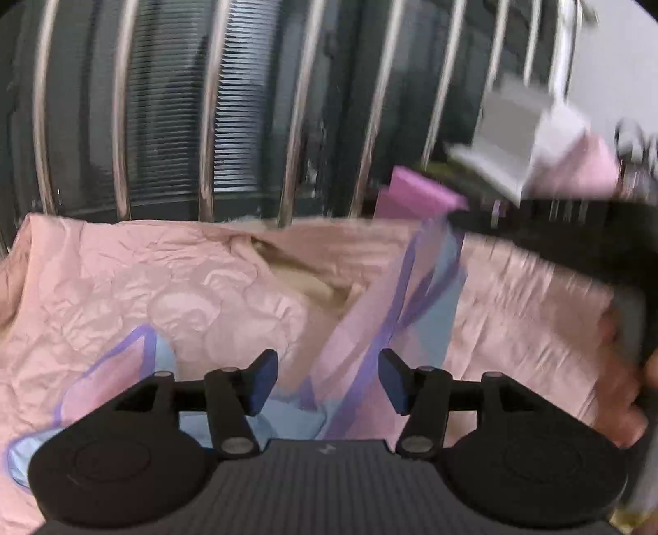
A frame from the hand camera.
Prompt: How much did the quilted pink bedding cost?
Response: I can't tell the price of the bedding from the photo.

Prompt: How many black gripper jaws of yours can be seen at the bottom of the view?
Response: Two black gripper jaws can be seen, one on the left and one on the right.

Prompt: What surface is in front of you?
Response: It's a surface covered with pink quilted bedding, with a row of metal bars behind it.

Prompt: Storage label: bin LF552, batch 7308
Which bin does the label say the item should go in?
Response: Bin LF552.

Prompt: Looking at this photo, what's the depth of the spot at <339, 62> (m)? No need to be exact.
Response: 0.47 metres.

